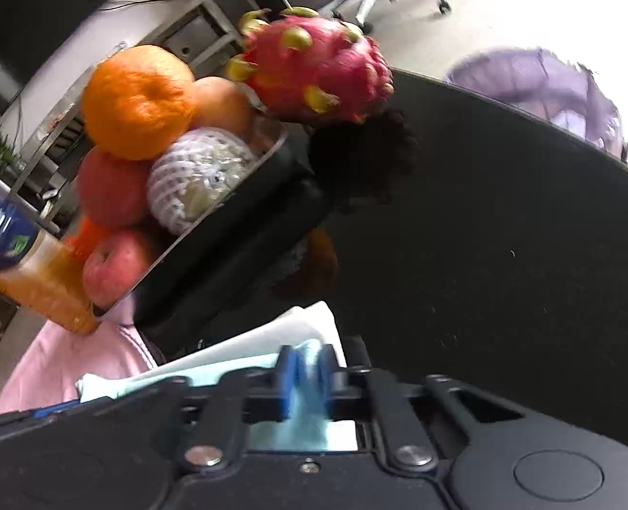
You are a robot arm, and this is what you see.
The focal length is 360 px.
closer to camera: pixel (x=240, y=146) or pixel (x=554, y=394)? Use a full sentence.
Of the two, pixel (x=240, y=146) and pixel (x=554, y=394), the one nearest the camera is pixel (x=554, y=394).
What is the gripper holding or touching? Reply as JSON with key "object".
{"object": "light teal cloth"}
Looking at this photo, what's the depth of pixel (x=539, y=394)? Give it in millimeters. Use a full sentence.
By my estimate, pixel (x=539, y=394) is 127 mm from the camera.
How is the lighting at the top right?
The floor at the top right is very bright and looks overexposed.
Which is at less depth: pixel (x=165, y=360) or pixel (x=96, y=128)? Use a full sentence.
Of pixel (x=165, y=360) and pixel (x=96, y=128), the shallower in depth is pixel (x=96, y=128).
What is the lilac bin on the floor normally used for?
It is normally used for collecting trash.
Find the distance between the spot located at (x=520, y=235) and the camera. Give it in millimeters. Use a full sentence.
In this image, the depth of the spot located at (x=520, y=235) is roughly 171 mm.
